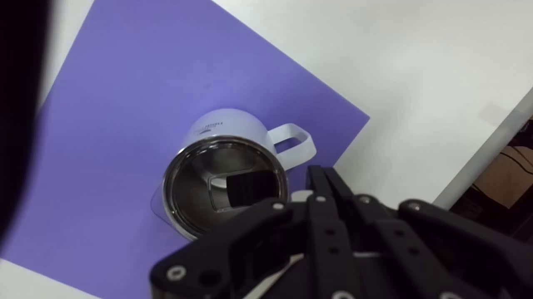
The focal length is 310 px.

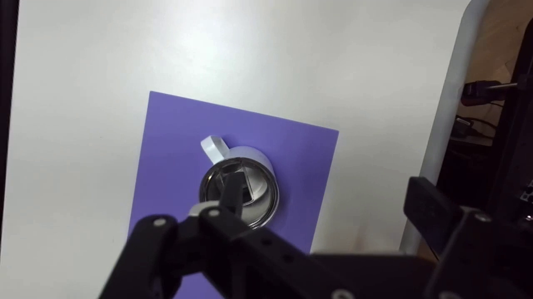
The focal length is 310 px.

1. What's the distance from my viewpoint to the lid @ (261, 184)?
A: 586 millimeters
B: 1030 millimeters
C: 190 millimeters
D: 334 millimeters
D
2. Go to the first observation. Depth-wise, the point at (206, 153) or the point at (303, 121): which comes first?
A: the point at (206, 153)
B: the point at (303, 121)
A
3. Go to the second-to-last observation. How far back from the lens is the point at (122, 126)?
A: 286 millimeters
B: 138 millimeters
A
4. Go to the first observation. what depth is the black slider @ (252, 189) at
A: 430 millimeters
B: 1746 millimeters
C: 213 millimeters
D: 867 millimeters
C
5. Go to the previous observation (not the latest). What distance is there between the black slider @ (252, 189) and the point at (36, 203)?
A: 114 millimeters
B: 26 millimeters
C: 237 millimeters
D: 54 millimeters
C
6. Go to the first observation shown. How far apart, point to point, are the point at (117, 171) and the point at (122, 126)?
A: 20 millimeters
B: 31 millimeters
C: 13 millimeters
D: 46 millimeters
D
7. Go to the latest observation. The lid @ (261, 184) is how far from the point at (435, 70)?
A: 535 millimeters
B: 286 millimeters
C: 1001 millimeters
B
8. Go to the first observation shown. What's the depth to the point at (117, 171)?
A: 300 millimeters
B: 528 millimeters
A
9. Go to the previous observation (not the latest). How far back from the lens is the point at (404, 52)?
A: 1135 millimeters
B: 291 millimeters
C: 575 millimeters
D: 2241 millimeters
B
